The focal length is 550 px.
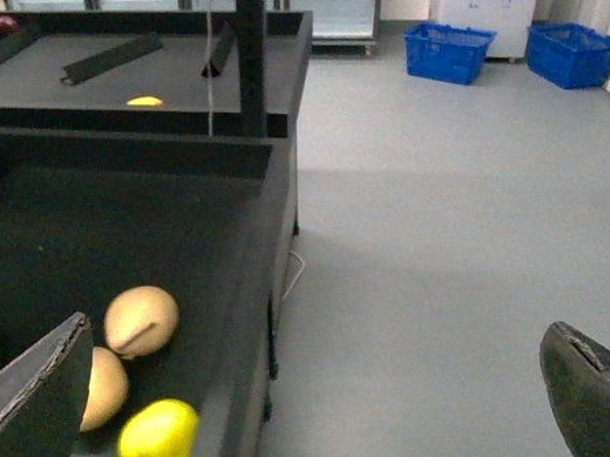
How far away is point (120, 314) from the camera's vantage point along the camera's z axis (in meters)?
0.591

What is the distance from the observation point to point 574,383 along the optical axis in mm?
93

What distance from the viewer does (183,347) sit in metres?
0.619

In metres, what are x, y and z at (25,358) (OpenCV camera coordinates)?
(-0.043, 0.020, 0.081)

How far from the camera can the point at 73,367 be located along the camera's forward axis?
0.289 ft

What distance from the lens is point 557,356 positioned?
99 millimetres

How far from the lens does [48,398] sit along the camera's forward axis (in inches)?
3.16

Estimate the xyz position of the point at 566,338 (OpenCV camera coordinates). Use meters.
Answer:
(0.045, 0.019, 0.096)

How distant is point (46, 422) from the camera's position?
8.0 cm

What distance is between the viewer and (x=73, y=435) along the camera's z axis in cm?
9.0

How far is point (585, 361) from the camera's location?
9.0 centimetres

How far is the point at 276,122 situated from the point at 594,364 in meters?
0.846

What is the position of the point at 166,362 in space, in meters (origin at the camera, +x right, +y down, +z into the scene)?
(-0.153, 0.149, 0.599)
